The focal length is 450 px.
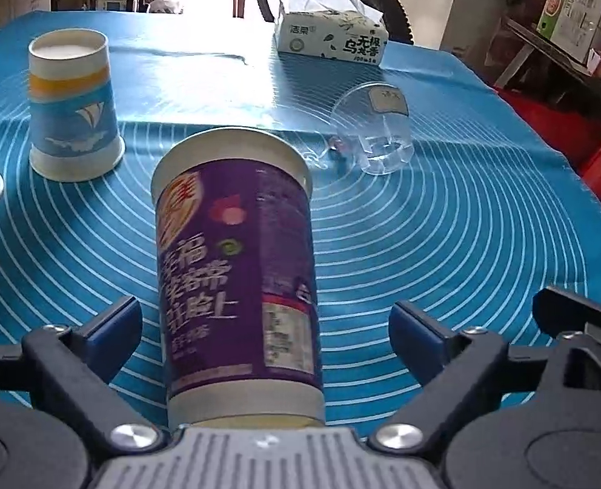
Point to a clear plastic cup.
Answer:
(374, 134)

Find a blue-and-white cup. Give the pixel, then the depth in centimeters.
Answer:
[74,116], 23.5 centimeters

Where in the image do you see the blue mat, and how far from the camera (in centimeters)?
(480,225), 30.9 centimeters

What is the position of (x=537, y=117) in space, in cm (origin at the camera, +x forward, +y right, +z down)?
(99.6, 60.2, -30.2)

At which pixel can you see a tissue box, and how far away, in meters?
(332, 37), 0.483 meters

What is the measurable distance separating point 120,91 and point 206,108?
0.08 metres

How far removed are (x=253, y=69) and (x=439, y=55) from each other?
1.083ft

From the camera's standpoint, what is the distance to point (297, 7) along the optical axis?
458 millimetres

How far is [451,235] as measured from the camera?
29.4 centimetres

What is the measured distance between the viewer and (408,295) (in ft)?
0.81

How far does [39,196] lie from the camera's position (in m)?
0.24

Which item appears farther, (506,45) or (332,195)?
(506,45)

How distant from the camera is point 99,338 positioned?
110 millimetres

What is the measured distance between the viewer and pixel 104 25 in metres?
0.48

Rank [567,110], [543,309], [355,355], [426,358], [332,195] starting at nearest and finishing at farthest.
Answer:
[426,358]
[543,309]
[355,355]
[332,195]
[567,110]

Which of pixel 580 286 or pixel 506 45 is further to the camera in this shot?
pixel 506 45

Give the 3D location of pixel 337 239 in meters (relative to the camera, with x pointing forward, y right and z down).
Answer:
(0.270, 0.022, -0.003)

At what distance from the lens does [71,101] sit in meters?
0.23

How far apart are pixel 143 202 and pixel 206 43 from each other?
28.9 cm

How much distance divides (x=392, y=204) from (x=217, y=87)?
20.0 cm

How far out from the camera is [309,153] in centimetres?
33.5

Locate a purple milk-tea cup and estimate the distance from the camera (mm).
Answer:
[238, 280], 142 mm
